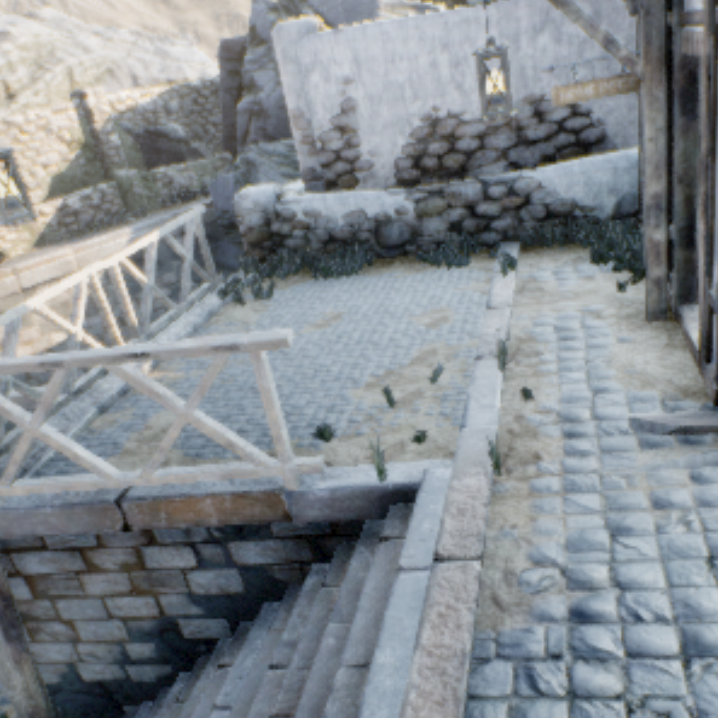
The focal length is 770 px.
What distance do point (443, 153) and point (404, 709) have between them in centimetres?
938

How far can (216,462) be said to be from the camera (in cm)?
622

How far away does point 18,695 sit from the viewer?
7.61m

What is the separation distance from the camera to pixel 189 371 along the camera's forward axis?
338 inches

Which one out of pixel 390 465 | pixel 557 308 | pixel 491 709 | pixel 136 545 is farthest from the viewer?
pixel 557 308

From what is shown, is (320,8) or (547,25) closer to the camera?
(547,25)

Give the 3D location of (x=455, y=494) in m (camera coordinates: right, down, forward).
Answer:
(0.63, 0.90, 4.90)

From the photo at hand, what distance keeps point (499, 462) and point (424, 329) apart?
3.41 meters

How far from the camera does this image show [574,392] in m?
6.15

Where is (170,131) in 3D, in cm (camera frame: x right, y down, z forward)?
(-535, -625, 2370)

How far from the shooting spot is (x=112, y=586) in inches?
250

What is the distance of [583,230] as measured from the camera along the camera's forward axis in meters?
10.3

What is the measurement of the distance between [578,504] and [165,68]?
2967cm

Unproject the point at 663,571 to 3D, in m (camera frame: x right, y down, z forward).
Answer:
(1.60, 1.12, 3.86)

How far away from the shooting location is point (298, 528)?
18.9 feet

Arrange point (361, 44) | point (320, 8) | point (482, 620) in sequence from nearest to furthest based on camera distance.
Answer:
point (482, 620) < point (361, 44) < point (320, 8)

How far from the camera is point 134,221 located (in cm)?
2143

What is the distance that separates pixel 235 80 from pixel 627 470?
21.4 m

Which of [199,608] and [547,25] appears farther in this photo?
[547,25]

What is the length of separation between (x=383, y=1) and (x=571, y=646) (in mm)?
20309

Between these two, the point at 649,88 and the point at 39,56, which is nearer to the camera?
the point at 649,88

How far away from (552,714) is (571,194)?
847 cm

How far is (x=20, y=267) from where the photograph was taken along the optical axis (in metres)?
17.1
